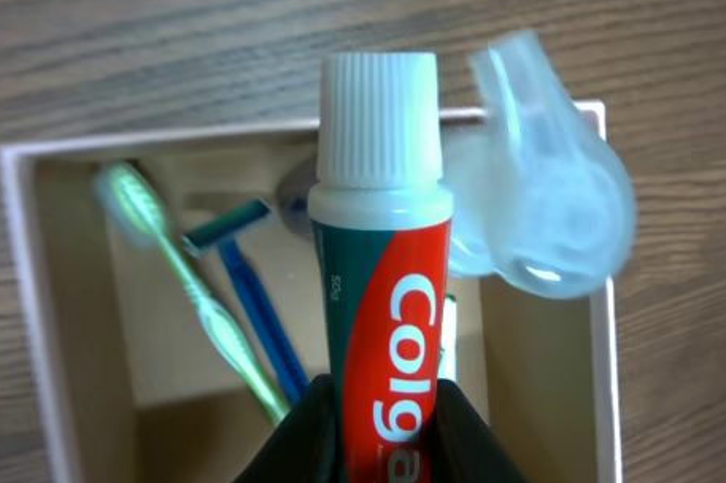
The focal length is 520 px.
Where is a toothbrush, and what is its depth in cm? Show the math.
Position in the image: (134, 205)
Opposite edges: (105, 168), (258, 363)
Size in the image = sqrt((258 - 105)**2 + (363 - 168)**2) = 248 px
Actual size ~ 11.3 cm
Distance from the camera = focal length * actual size / size in the image = 520 * 11.3 / 248 = 23.7 cm
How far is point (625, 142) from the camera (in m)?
0.315
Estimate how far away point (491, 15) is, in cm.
28.0
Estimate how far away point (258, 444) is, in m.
0.258
